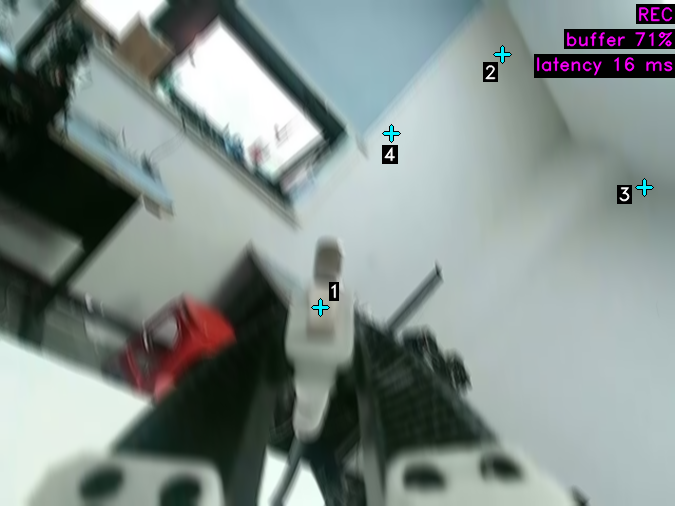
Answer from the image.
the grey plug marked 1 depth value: 0.4 ft
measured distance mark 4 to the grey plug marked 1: 7.9 ft
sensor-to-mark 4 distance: 7.9 ft
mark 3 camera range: 9.0 ft
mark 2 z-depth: 8.4 ft
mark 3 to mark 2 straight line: 3.7 ft
